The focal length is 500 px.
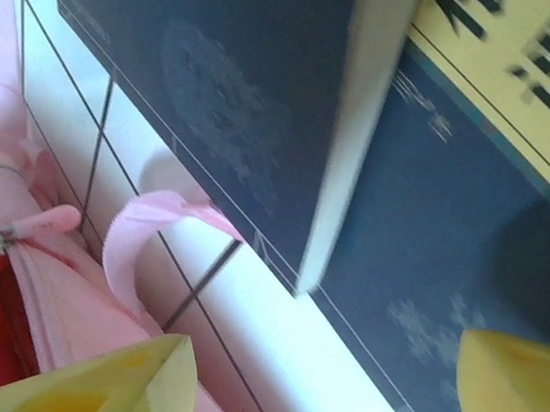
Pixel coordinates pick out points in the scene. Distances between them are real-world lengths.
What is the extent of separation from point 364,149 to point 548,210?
0.04 metres

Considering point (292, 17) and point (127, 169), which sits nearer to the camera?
point (292, 17)

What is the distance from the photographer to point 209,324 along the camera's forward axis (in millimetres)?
247

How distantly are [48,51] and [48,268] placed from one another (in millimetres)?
126

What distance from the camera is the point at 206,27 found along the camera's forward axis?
0.13 metres

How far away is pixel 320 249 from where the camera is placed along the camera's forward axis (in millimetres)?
125

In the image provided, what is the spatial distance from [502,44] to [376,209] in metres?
0.05

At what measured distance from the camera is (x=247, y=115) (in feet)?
0.41

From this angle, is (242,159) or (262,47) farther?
(242,159)

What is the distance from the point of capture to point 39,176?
0.37m

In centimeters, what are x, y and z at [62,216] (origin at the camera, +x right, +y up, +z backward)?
(-13.7, -0.6, -33.6)

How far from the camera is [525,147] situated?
80mm

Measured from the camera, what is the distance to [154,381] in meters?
0.08

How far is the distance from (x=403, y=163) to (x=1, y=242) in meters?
0.30

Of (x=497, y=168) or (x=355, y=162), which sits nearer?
(x=497, y=168)

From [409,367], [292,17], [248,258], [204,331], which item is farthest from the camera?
[204,331]

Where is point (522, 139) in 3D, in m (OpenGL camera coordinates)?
(0.042, 0.011, -0.080)

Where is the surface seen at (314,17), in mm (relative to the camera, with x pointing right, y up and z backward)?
(7, 36, -93)

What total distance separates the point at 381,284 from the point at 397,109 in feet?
0.15

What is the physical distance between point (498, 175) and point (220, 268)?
0.15m

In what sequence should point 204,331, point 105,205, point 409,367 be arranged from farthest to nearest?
point 105,205, point 204,331, point 409,367

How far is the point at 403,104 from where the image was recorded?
96mm

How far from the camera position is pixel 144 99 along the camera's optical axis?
176mm
